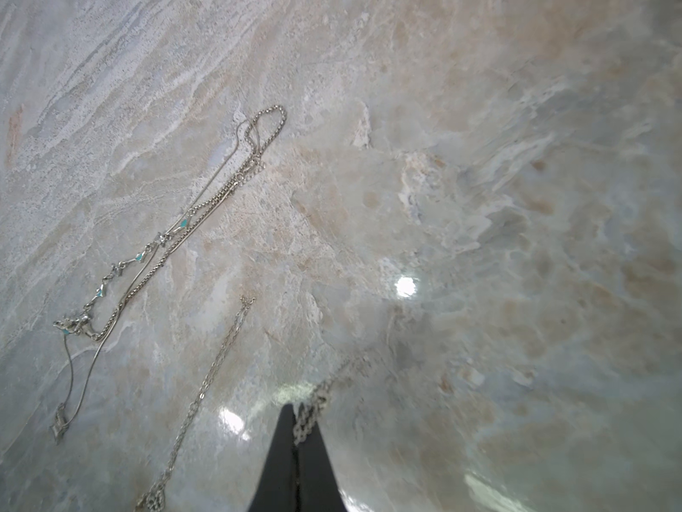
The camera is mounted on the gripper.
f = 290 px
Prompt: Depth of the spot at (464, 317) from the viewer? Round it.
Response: approx. 5 inches

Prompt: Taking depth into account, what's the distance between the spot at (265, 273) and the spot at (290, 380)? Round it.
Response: approx. 2 inches

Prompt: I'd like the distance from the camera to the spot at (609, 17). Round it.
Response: approx. 6 inches

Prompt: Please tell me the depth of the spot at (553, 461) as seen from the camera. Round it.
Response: approx. 5 inches

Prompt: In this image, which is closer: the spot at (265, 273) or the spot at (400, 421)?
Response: the spot at (400, 421)

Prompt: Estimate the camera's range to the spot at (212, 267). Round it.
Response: approx. 6 inches

